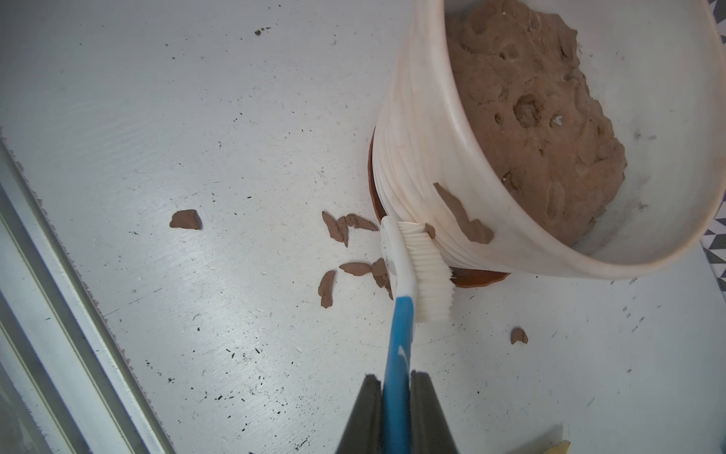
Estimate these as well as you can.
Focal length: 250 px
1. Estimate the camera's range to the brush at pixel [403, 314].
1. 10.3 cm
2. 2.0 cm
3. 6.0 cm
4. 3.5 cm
1
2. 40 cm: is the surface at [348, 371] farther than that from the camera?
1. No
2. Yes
1
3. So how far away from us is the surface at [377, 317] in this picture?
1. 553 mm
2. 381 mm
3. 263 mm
3
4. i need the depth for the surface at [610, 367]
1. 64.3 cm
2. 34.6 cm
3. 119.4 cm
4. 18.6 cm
2
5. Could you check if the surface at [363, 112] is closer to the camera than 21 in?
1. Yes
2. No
1
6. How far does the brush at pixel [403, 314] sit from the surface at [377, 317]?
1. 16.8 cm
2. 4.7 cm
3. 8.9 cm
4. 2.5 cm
1
